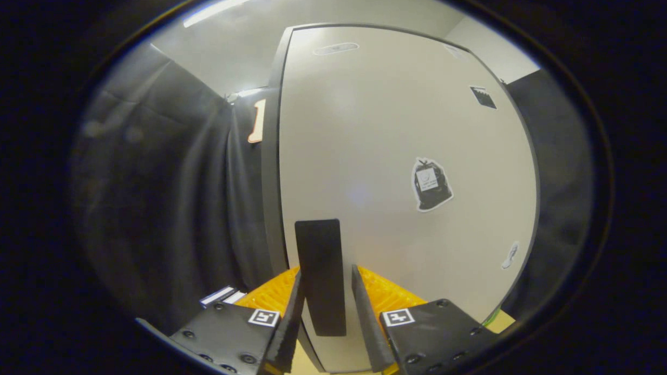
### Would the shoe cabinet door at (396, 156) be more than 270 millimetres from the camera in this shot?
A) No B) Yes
A)

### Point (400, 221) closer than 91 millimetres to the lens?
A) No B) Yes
A)

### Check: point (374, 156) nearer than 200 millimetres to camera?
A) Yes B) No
A)

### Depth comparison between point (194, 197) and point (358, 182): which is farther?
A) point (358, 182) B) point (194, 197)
B)

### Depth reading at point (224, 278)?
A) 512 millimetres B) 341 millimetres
A)

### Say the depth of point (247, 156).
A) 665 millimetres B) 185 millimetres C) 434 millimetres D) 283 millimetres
A)

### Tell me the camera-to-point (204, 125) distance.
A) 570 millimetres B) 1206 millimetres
A)

